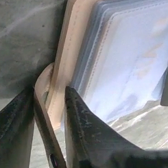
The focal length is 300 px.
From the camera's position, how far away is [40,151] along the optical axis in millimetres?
214

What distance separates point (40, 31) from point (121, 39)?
35 mm

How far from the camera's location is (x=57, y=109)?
0.161m

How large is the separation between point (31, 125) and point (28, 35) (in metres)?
0.050

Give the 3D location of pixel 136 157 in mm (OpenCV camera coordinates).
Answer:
(6, 8, 34)

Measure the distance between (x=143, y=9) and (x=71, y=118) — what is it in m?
0.055

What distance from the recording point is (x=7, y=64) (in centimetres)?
12.5

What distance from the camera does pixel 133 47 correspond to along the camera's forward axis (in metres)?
0.140

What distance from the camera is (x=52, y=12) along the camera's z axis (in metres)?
0.115

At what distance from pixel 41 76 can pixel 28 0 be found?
0.043m

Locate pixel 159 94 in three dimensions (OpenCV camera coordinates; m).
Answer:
(0.051, 0.007, 0.208)

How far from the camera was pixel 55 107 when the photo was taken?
0.158 meters

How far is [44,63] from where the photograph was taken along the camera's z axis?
0.451 ft

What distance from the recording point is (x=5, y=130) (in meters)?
0.090

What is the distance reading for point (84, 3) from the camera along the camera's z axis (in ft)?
0.365

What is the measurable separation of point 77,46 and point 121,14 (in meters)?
0.024

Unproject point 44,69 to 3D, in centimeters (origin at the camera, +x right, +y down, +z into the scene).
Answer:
(-1.9, -0.7, 14.0)
